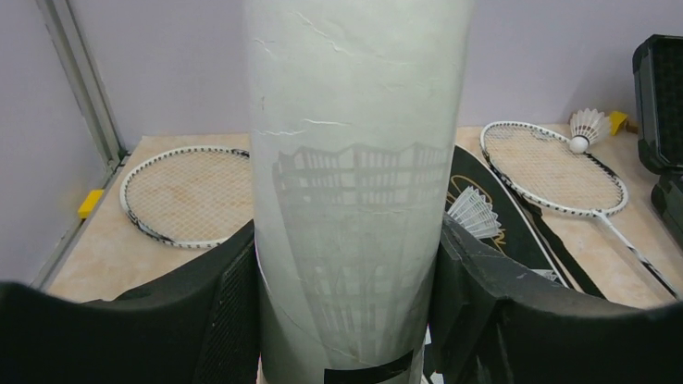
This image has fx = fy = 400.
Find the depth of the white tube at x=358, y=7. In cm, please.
7.7
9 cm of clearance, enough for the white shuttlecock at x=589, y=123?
Yep.
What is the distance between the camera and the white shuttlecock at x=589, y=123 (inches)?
25.6
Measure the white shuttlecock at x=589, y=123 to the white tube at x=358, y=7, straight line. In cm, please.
69.2
